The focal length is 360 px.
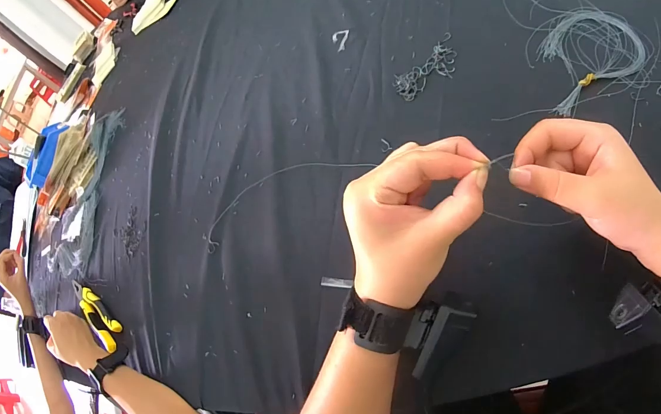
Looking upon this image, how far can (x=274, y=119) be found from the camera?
447 millimetres

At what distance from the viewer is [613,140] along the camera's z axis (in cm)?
18.2

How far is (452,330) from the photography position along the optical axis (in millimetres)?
244

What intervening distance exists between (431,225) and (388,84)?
23.6 centimetres

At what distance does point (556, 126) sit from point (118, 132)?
72.9 centimetres

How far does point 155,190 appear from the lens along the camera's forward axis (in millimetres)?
507

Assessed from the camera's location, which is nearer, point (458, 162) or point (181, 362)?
point (458, 162)

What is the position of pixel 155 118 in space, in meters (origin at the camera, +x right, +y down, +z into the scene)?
(-0.317, -0.150, 0.578)

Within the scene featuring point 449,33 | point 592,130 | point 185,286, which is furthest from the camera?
point 185,286

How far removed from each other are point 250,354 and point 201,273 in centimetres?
11.9

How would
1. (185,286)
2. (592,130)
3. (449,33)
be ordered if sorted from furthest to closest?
(185,286), (449,33), (592,130)

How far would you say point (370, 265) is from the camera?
235 mm

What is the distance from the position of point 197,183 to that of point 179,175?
0.151 feet

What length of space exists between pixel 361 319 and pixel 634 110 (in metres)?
0.333

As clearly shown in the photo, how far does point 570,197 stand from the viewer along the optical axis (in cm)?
18.7

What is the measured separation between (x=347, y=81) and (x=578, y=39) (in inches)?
11.04

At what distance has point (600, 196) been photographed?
177 mm

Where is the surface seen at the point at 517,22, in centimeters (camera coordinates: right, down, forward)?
(21.1, -22.0, 34.5)

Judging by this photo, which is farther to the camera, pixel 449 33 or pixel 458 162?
pixel 449 33

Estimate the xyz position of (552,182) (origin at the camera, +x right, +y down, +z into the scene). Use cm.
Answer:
(13.5, -1.5, 19.1)

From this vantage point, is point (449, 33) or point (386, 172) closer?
point (386, 172)

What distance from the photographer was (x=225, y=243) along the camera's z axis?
0.418 meters

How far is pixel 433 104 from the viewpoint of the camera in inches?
14.15
